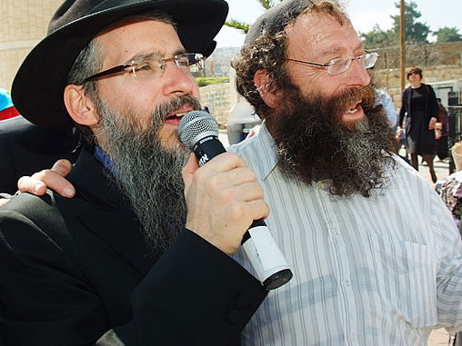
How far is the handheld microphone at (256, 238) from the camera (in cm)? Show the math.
Edges: (188, 113), (277, 288)
Actual size parallel to the image plane ≈ 23.4 cm
Size in the image = √((277 − 188)² + (288 − 113)²) = 196 px
Focal length ≈ 610 px
Depth = focal length × actual size / size in the image = 610 × 23.4 / 196 = 72.8 cm
